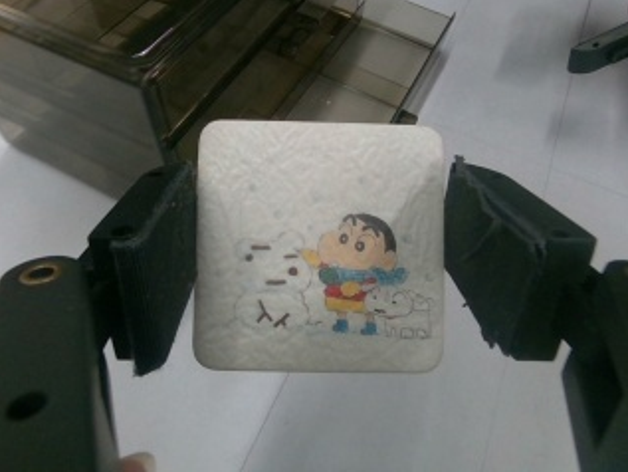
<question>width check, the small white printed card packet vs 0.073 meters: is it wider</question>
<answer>no</answer>
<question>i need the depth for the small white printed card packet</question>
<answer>The camera is 0.090 meters from the small white printed card packet.</answer>
